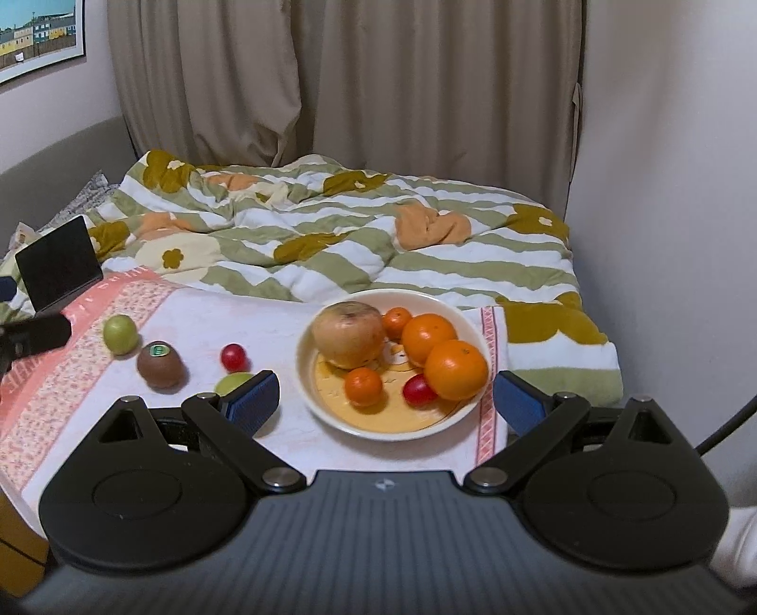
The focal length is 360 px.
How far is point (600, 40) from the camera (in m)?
0.770
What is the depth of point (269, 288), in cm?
70.3
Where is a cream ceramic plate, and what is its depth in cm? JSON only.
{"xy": [319, 383], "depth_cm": 34.7}
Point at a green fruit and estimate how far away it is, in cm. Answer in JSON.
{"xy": [119, 331], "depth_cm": 34.9}
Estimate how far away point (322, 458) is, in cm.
28.5
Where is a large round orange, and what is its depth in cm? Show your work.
Location: (455, 370)
Opposite edges: (431, 387), (479, 352)
Apparent size = √((479 - 431)² + (387 - 352)²) = 59 px
True size ≈ 5.2 cm
Distance from the camera = focal length × true size / apparent size = 360 × 5.2 / 59 = 31.7 cm
